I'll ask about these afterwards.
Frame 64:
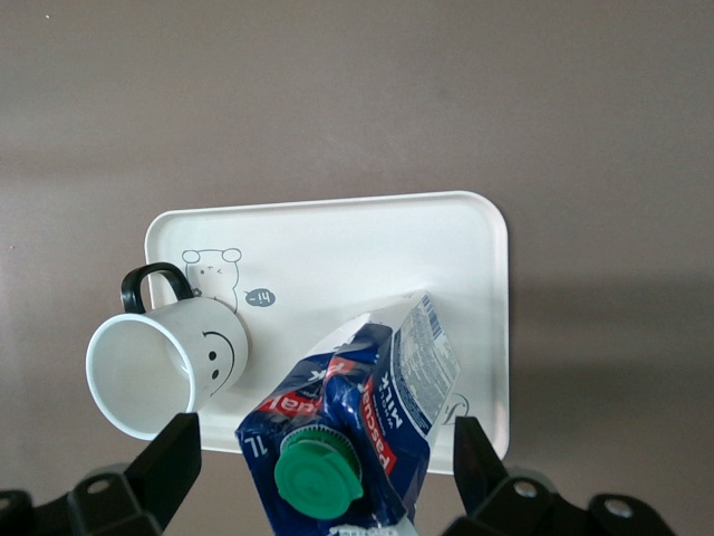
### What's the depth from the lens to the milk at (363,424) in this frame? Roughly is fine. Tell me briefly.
The camera depth at the milk at (363,424) is 16 cm.

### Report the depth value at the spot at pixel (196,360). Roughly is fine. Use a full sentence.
The camera is separated from the spot at pixel (196,360) by 30 cm.

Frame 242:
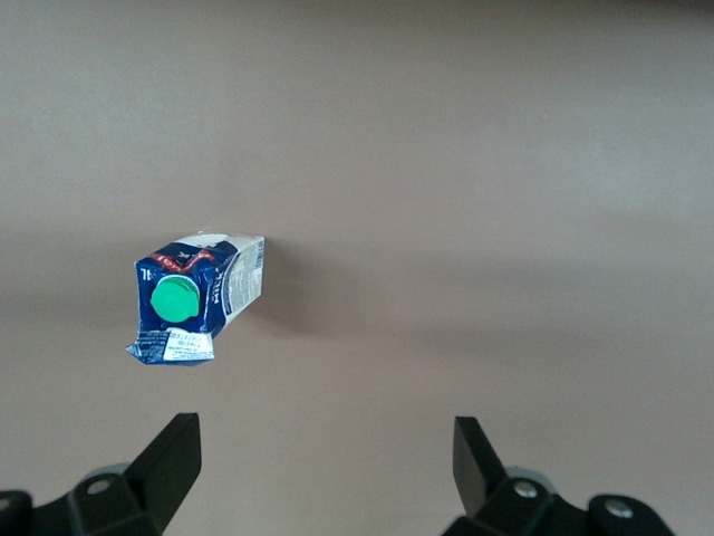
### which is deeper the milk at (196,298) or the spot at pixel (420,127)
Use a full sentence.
Out of the milk at (196,298) and the spot at pixel (420,127), the one further from the camera is the spot at pixel (420,127).

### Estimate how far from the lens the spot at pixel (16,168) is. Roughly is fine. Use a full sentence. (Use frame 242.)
The camera sees the spot at pixel (16,168) at a depth of 47 cm.

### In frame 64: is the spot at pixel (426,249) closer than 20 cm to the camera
No.

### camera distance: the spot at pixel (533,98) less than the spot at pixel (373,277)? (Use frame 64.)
Yes.

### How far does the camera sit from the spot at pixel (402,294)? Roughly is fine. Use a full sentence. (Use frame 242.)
Judging by eye, the spot at pixel (402,294) is 51 cm from the camera.

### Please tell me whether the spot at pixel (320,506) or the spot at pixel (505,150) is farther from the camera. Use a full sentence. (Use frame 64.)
Between the spot at pixel (505,150) and the spot at pixel (320,506), the one that lies farther from the camera is the spot at pixel (505,150).

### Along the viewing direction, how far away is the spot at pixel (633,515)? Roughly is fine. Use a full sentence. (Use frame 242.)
Seen from the camera, the spot at pixel (633,515) lies at a depth of 9 cm.

